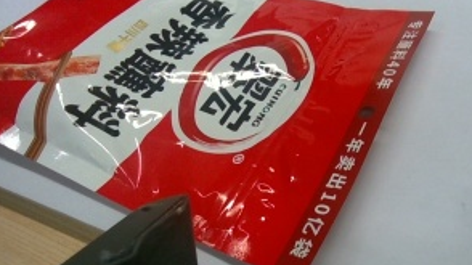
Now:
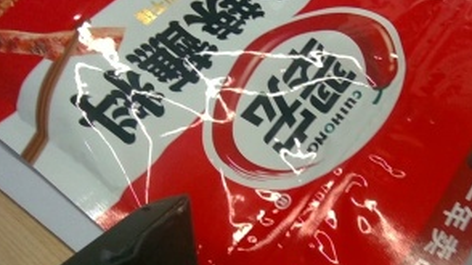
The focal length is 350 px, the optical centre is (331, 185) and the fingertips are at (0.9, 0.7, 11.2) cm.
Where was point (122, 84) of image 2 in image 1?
[103, 96]
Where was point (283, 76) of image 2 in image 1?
[228, 80]
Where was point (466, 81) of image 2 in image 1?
[354, 68]
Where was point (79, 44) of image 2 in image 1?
[65, 69]
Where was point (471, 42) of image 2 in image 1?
[356, 45]
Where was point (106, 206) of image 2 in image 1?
[102, 182]
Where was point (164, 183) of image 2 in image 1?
[146, 162]
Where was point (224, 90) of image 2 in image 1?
[185, 93]
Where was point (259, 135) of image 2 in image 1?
[215, 121]
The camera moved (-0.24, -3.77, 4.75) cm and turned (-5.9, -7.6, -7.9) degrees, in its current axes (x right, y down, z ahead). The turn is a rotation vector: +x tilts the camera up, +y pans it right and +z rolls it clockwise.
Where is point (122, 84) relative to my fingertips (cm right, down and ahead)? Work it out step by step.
Match in image 1: (103, 96)
Lens distortion: small
Corrected for the turn = (103, 96) rotated by (5.9, 7.6, 7.9) degrees = (173, 38)
Shift in x = 173 − 122 = 51 px
Pixels from centre = 173 − 331 = -158 px
Depth = (focal length × move right − pixels from centre × move ahead) / shift = (350 × (-0.24) − (-158) × 4.75) / 51 = (-84 − (-750.5)) / 51 = 666.5 / 51 = 13.1 cm
Right of the camera = (x − centre x) × depth / focal length = (122 − 331) × 13.1 / 350 = -7.8 cm
Down from the camera = (y − centre y) × depth / focal length = (84 − 185) × 13.1 / 350 = -3.8 cm
From the fingertips = (right, down, depth) − fingertips = (-7.8, -3.8, 13.1) − (0.9, 0.7, 11.2) = (-8.7, -4.5, 1.9) cm
Between the fingers? no
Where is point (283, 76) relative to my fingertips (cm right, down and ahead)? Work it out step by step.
Match in image 1: (228, 80)
Lens distortion: small
Corrected for the turn = (228, 80) rotated by (5.9, 7.6, 7.9) degrees = (292, 33)
Shift in y = 33 − 76 = -43 px
Pixels from centre = 33 − 185 = -152 px
Depth = (focal length × move down − pixels from centre × move ahead) / shift = (350 × (-3.77) − (-152) × 4.75) / (-43) = (-1319.5 − (-722)) / (-43) = -597.5 / (-43) = 13.9 cm
Right of the camera = (x − centre x) × depth / focal length = (283 − 331) × 13.9 / 350 = -1.9 cm
Down from the camera = (y − centre y) × depth / focal length = (76 − 185) × 13.9 / 350 = -4.3 cm
From the fingertips = (right, down, depth) − fingertips = (-1.9, -4.3, 13.9) − (0.9, 0.7, 11.2) = (-2.8, -5.0, 2.7) cm
Between the fingers? no
